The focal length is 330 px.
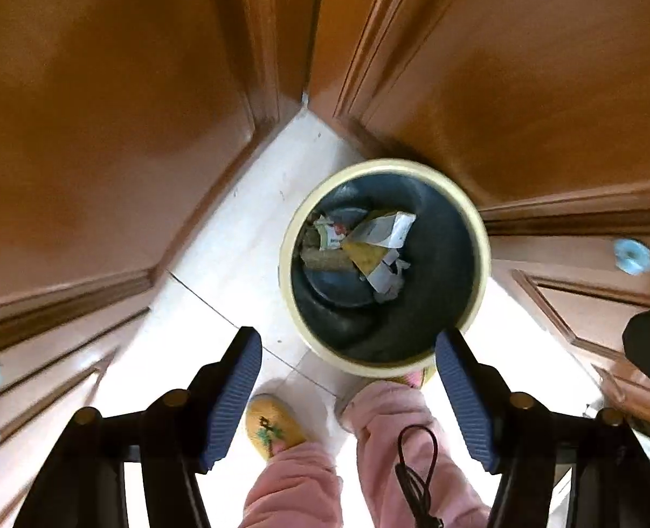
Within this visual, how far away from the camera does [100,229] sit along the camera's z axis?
216 millimetres

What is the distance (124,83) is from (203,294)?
43.6 cm

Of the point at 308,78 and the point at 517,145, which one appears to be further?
the point at 308,78

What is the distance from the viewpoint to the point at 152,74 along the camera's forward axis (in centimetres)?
15.0

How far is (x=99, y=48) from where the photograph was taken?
0.322ft

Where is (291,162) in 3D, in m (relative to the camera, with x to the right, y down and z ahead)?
(-0.056, -0.166, 0.526)

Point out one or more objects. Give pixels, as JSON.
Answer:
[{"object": "bin", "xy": [383, 262]}]

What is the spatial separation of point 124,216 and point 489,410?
28.2 cm

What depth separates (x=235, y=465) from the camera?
542 millimetres

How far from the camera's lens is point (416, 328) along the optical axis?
42.0cm

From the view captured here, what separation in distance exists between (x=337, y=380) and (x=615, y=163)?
53.2 centimetres

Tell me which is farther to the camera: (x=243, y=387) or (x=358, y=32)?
(x=358, y=32)

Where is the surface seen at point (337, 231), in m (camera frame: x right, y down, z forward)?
(0.018, -0.046, 0.481)

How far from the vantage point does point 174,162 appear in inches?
10.53

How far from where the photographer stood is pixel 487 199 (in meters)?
0.337

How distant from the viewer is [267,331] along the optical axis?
1.805 ft

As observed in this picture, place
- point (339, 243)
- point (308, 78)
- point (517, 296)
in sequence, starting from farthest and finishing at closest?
point (517, 296), point (339, 243), point (308, 78)

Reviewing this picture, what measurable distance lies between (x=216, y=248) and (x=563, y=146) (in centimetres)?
49.5
